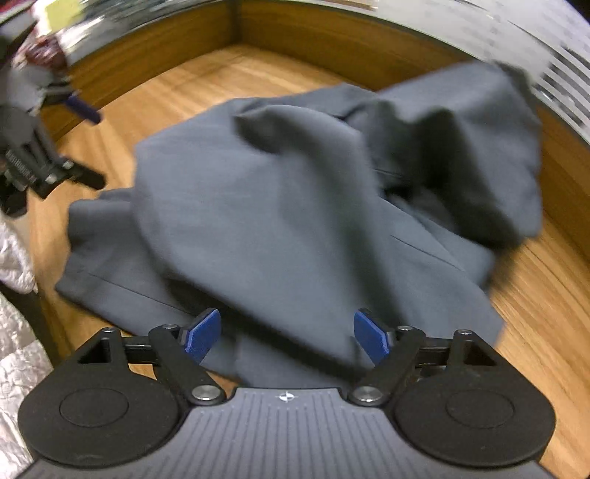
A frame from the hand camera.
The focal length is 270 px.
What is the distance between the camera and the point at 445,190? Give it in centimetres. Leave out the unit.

23.1

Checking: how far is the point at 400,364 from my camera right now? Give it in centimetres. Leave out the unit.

7.2

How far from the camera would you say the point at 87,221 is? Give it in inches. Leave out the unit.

9.3

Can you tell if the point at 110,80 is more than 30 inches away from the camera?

no

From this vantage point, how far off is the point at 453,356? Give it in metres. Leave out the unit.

0.075

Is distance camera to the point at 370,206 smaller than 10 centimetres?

no

